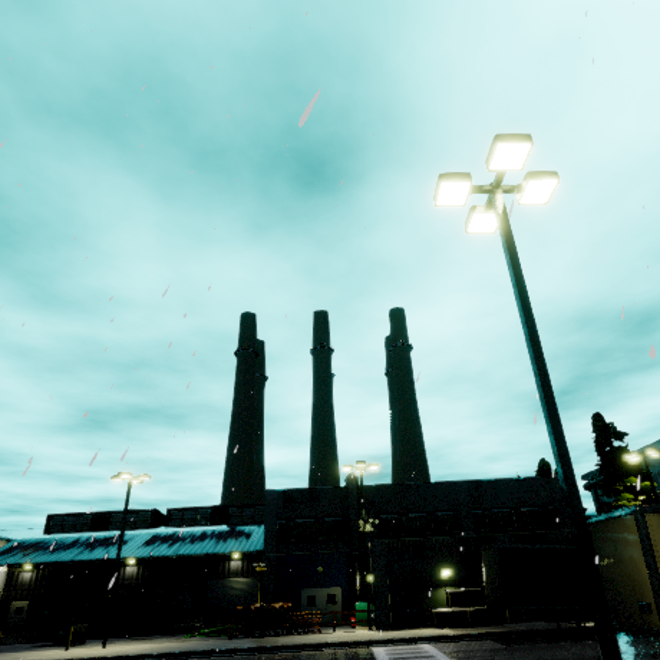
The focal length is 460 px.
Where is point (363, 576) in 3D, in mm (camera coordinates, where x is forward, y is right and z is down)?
(34226, 2716, 19483)

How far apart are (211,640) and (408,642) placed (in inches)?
484

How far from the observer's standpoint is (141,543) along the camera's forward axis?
132 feet

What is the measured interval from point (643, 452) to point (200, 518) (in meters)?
40.3

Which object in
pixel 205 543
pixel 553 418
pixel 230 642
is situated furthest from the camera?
pixel 205 543

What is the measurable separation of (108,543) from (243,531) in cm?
1171

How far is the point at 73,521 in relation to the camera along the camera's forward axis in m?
47.0

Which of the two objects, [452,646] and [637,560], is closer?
[637,560]

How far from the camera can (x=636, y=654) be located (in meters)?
15.2

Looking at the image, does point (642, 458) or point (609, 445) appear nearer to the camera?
point (642, 458)

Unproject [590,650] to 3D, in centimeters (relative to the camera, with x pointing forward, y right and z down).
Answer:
(1666, 1034, 1285)

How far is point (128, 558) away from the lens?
120ft

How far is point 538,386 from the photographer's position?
735cm

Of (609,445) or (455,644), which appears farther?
(609,445)

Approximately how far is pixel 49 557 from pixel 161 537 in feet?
28.0

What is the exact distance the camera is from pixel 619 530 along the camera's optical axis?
1137 centimetres

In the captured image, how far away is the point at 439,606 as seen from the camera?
26367mm

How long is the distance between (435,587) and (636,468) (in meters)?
18.2

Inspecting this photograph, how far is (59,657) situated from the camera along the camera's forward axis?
75.2 feet

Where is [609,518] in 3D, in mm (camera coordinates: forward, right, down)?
(11836, 7712, 5307)

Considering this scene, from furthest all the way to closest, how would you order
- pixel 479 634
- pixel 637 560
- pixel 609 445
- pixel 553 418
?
pixel 609 445 > pixel 479 634 > pixel 637 560 > pixel 553 418

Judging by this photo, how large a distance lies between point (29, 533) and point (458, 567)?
46.2 metres

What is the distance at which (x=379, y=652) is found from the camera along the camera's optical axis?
1980 centimetres
